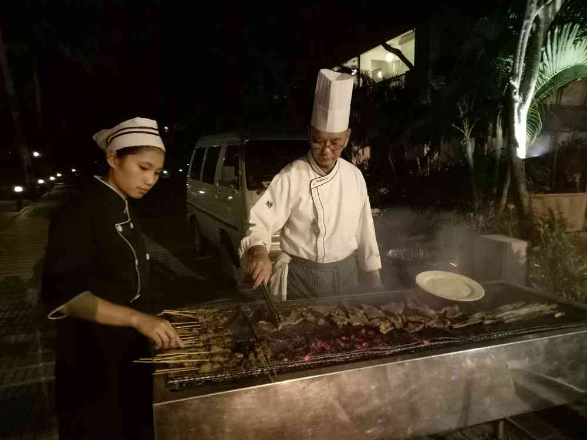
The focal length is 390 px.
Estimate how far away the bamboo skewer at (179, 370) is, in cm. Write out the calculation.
Endpoints: (154, 372), (198, 368)
Physical span ≈ 23.8 cm
Span in the image = √((198 - 154)² + (372 - 368)²) = 44 px
Depth = focal length × physical span / span in the image = 390 × 23.8 / 44 = 211.0 cm
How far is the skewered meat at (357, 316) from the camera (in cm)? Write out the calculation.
Endpoints: (349, 320), (368, 320)
Physical span ≈ 13.8 cm
Span in the image = 368 - 349 = 19 px
Depth = focal length × physical span / span in the image = 390 × 13.8 / 19 = 283.3 cm
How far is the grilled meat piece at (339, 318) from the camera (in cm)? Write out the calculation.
Endpoints: (340, 308), (340, 328)
Physical span ≈ 13.7 cm
Span in the image = 328 - 308 = 20 px
Depth = focal length × physical span / span in the image = 390 × 13.7 / 20 = 267.1 cm
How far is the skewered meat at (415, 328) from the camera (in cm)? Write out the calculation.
Endpoints: (404, 328), (424, 328)
Physical span ≈ 13.9 cm
Span in the image = 424 - 404 = 20 px
Depth = focal length × physical span / span in the image = 390 × 13.9 / 20 = 271.1 cm
